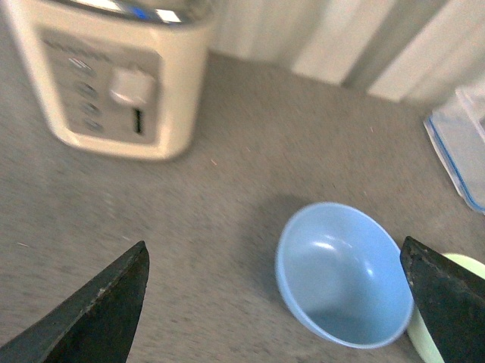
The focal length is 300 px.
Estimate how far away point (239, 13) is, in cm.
44.8
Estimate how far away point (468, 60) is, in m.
0.51
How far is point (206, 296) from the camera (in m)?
0.29
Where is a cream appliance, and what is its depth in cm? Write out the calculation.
Pixel: (115, 66)
Endpoints: (31, 79), (201, 79)
Size in pixels = 201 - 31 = 170 px
True size ≈ 14.1 cm
Distance = focal length · true size / size in pixels = 300 · 14.1 / 170 = 24.9 cm
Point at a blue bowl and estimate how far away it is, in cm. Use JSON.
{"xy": [342, 283], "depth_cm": 33.2}
